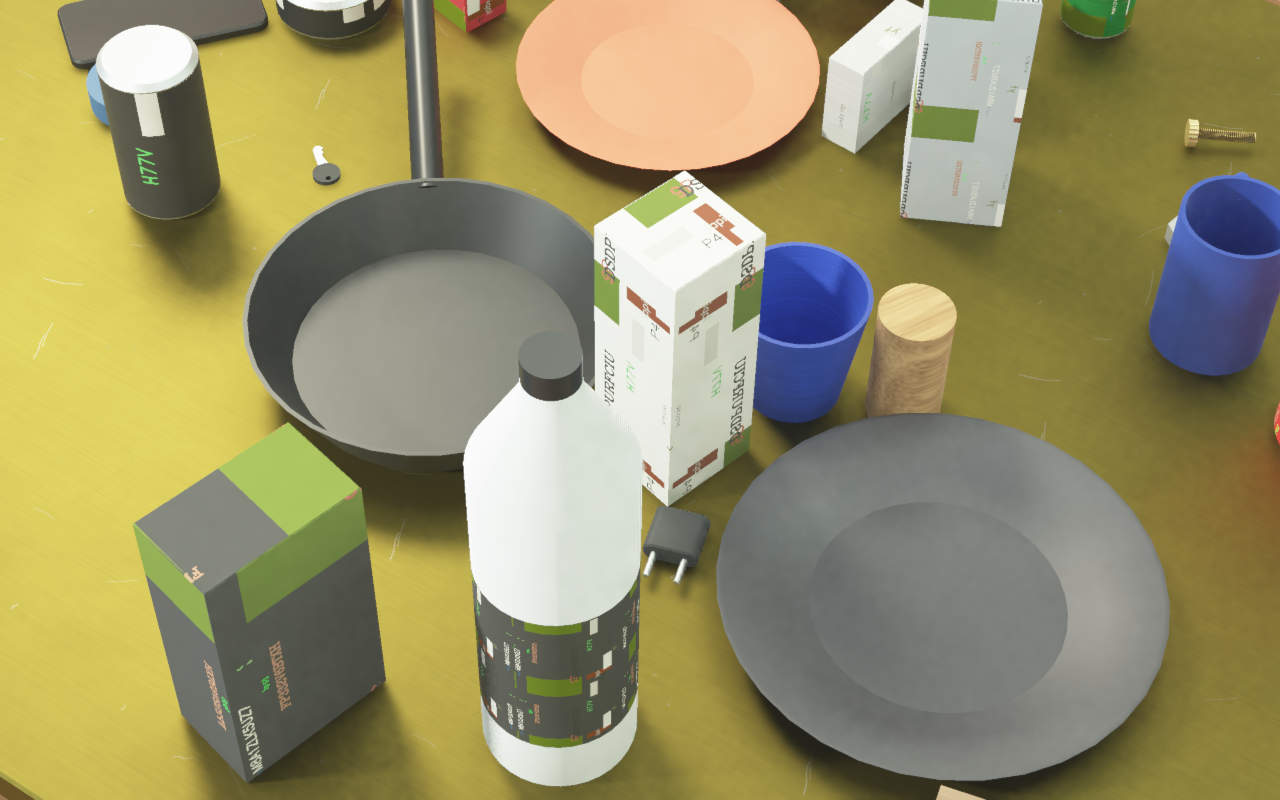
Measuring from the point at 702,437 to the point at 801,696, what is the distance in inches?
6.95

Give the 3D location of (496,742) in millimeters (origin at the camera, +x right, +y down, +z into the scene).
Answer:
(-80, 190, 1257)

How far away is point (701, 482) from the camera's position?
1401 mm

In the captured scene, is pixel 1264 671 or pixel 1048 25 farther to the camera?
pixel 1048 25

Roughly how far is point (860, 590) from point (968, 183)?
1.073 ft

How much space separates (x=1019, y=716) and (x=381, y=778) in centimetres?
36.1

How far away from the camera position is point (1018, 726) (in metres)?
1.278

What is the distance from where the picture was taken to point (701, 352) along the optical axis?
1.304 metres

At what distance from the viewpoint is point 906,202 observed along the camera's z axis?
154.5 cm

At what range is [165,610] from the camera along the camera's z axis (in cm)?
119.3

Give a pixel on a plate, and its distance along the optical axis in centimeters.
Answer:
[943, 596], 134.4 centimeters

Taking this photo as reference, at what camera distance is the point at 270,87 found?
163.5 centimetres

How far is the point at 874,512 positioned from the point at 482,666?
0.293 meters

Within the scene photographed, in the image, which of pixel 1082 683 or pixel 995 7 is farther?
pixel 995 7

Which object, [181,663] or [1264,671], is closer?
[181,663]

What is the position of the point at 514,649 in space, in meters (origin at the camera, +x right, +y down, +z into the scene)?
(-0.065, 0.129, 1.168)

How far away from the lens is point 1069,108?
5.354 ft

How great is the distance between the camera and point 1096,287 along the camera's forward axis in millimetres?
1516

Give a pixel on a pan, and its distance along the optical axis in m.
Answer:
(416, 297), 1.496 m
